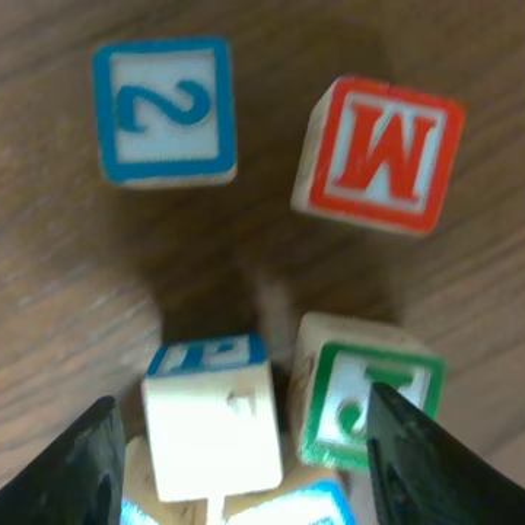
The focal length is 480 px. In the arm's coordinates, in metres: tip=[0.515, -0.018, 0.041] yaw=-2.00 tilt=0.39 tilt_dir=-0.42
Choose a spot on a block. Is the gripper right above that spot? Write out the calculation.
Block: at (165, 99)
Going straight down, the gripper lands at: (232, 410)
Error right in the picture ≈ -0.015 m
Error up in the picture ≈ 0.069 m
Picture right, in the arm's axes = (cos(yaw), sin(yaw)) = (cos(-2.00), sin(-2.00)) = (-0.416, -0.909)
Picture up, in the arm's axes = (-sin(yaw), cos(yaw)) = (0.909, -0.416)
Move = error right × picture right + error up × picture up = -0.015 × (-0.416, -0.909) + 0.069 × (0.909, -0.416) = (0.069, -0.015) m
Goal = tip + move = (0.515, -0.018) + (0.069, -0.015) = (0.584, -0.033) m
Distance to move = √(0.069² + (-0.015)²) = 0.071 m
Lined up (within 0.02 m)? 0.071 ≥ 0.02, so no
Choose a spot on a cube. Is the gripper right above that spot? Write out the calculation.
Cube: at (356, 352)
Going straight down, the gripper lands at: (232, 410)
Error right in the picture ≈ 0.028 m
Error up in the picture ≈ 0.013 m
Picture right, in the arm's axes = (cos(yaw), sin(yaw)) = (cos(-2.00), sin(-2.00)) = (-0.416, -0.909)
Picture up, in the arm's axes = (-sin(yaw), cos(yaw)) = (0.909, -0.416)
Move = error right × picture right + error up × picture up = 0.028 × (-0.416, -0.909) + 0.013 × (0.909, -0.416) = (0.000, -0.031) m
Goal = tip + move = (0.515, -0.018) + (0.000, -0.031) = (0.515, -0.049) m
Distance to move = √(0.000² + (-0.031)²) = 0.031 m
Lined up (within 0.02 m)? 0.031 ≥ 0.02, so no
